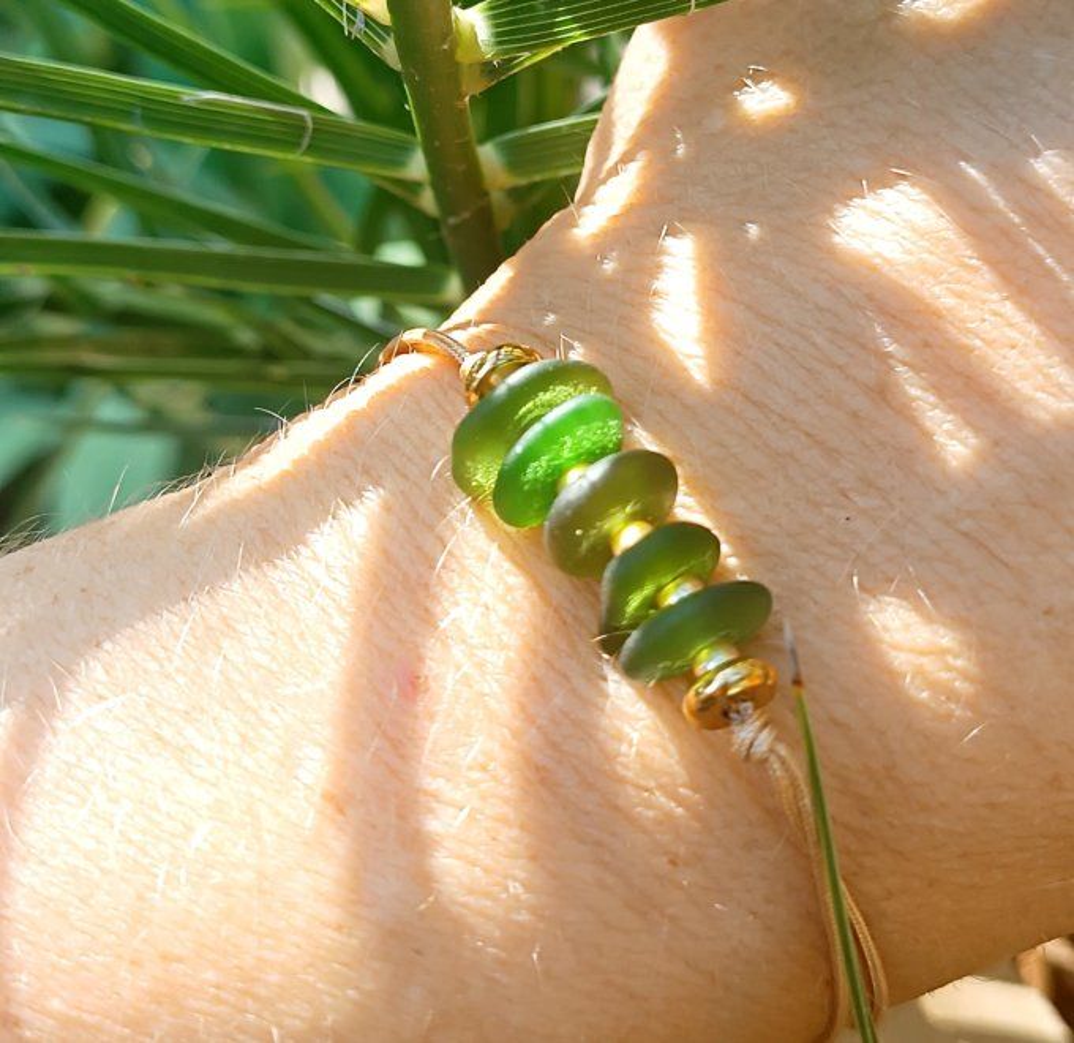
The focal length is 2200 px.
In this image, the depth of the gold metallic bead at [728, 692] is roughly 15.3 cm.
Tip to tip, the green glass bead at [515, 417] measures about 1.3 cm.
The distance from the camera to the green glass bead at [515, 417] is 16.2 cm.
